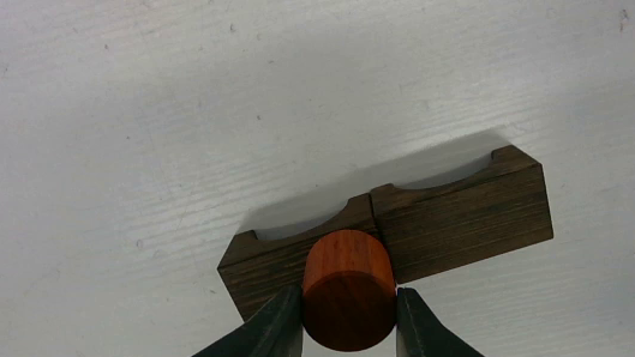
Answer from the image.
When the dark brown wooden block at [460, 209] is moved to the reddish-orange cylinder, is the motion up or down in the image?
Down
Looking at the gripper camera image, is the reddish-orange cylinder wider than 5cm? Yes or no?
No
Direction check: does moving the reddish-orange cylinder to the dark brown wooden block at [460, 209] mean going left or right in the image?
Right
